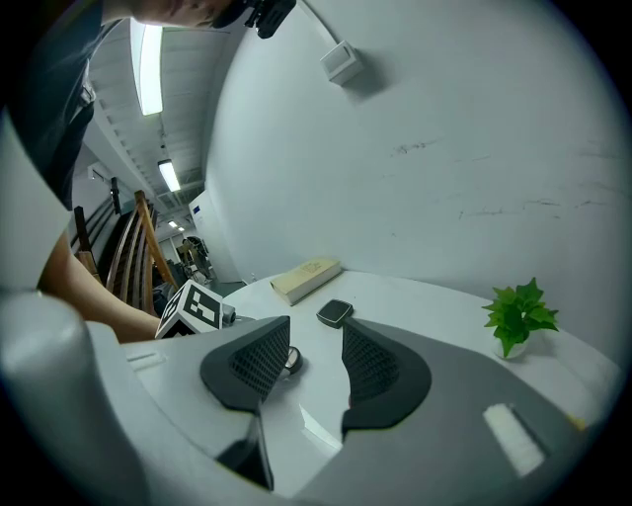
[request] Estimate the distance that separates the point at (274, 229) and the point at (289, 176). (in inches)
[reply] roughly 14 inches
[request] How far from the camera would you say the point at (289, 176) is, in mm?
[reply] I'd say 557 millimeters.
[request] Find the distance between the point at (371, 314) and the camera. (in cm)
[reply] The point at (371, 314) sits about 30 centimeters away.
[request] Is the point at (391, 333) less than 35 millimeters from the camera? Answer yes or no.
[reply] no
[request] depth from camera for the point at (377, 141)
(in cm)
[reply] Roughly 29 centimeters.
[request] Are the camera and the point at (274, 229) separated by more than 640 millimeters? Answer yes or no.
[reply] yes
